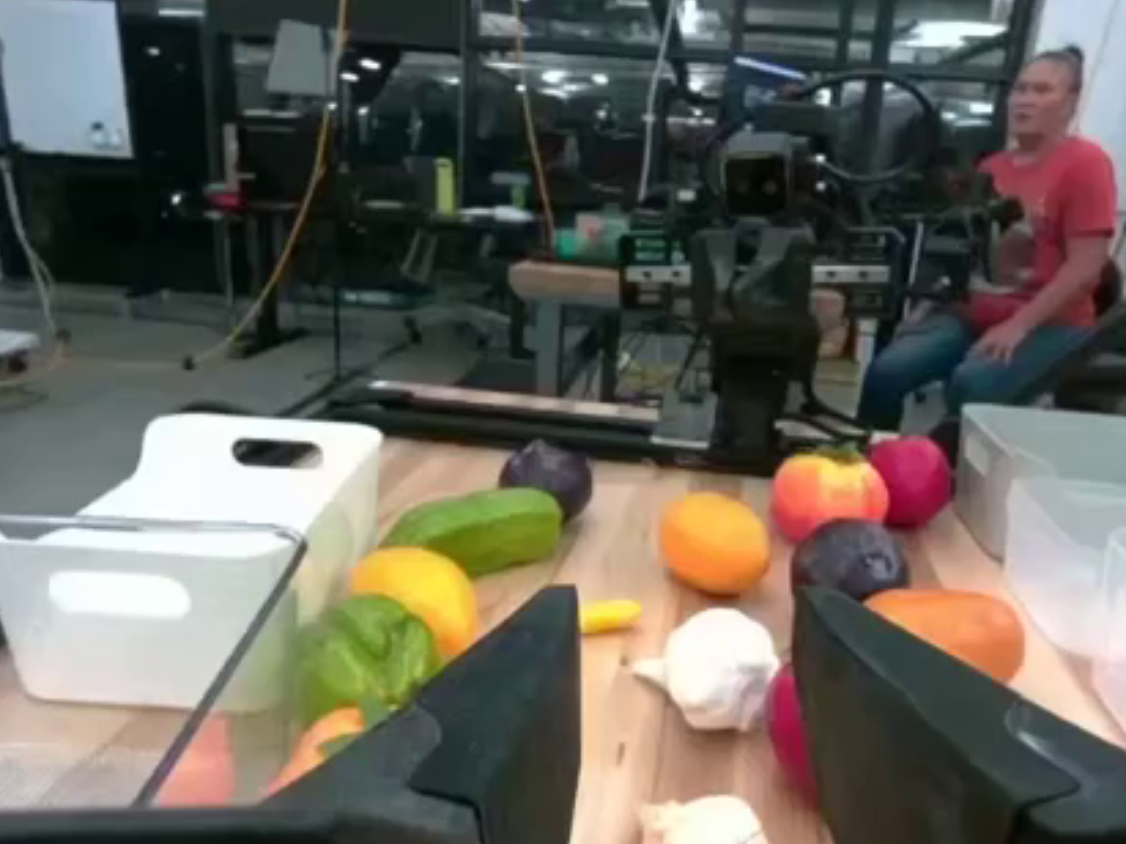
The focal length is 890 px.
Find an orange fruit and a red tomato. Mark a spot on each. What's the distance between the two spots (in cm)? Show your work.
Orange fruit: pixel (417, 576), depth ≈ 44.0 cm
Red tomato: pixel (831, 486), depth ≈ 58.8 cm
Gap in the image plane ≈ 24.6 cm
Depth gap = 58.8 - 44.0 = 14.8 cm
Distance = √(gap in the image plane² + depth gap²) = √(24.6² + 14.8²) = 28.7 cm
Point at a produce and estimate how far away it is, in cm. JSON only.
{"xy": [702, 839], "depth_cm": 29.7}
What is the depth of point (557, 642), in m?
0.089
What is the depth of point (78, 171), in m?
4.330
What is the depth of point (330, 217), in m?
4.033
